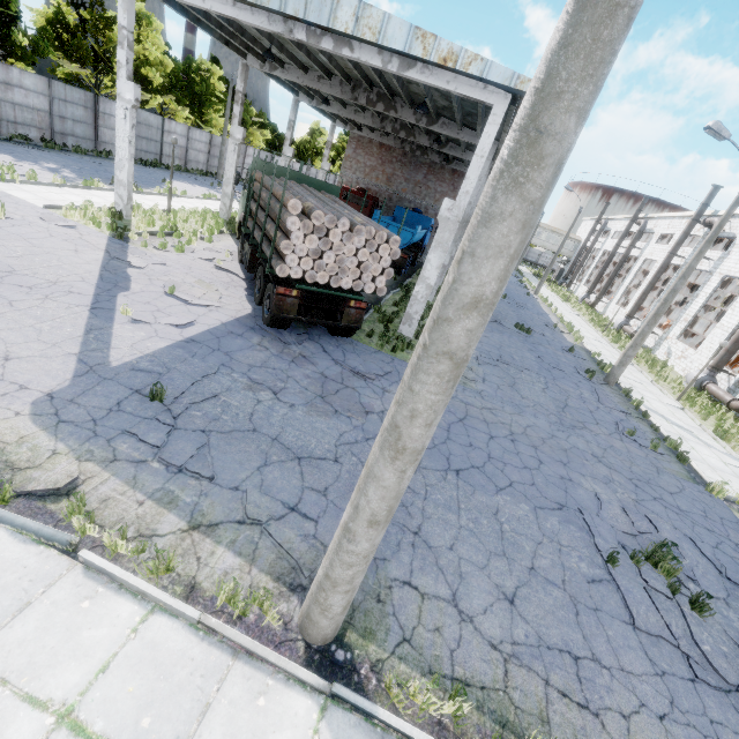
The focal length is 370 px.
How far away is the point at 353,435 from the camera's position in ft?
24.8

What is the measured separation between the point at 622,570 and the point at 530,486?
205 cm

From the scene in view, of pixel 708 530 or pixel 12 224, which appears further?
pixel 12 224

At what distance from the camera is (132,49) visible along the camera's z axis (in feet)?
43.2

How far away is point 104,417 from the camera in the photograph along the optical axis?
5875 mm

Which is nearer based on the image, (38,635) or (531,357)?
(38,635)

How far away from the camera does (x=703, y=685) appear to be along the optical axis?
5.18 metres

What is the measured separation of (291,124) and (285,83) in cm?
258

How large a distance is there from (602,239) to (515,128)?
62208 millimetres

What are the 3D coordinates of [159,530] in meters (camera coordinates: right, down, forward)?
(-2.61, 2.00, 4.60)

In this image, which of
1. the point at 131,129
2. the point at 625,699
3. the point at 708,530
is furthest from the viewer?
the point at 131,129

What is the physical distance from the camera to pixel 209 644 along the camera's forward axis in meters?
3.75

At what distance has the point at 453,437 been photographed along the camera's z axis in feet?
28.8

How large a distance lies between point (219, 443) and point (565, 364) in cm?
1700

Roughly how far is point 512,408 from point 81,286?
1225 centimetres

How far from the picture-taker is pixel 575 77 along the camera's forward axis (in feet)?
6.14

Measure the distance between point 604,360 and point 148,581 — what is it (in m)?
24.1

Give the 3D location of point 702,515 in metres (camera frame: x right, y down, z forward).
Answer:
(8.46, 3.71, 9.38)

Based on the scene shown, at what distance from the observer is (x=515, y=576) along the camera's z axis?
5.77 m

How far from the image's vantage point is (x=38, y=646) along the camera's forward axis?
3336 millimetres

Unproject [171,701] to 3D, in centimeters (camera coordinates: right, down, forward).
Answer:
(-177, 297, 330)

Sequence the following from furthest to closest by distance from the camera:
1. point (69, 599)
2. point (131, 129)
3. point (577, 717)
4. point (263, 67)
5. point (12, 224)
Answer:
point (263, 67) > point (131, 129) > point (12, 224) > point (577, 717) > point (69, 599)

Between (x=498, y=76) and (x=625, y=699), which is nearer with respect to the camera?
(x=625, y=699)
